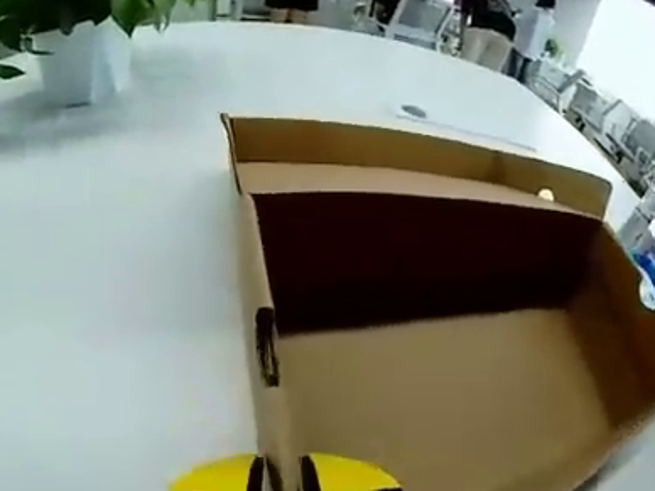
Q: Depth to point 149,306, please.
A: 0.204m
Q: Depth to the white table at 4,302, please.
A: 0.176m
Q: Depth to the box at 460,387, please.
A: 0.204m
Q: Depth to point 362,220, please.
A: 0.178m
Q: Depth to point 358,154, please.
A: 0.326m
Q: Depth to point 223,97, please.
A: 0.434m
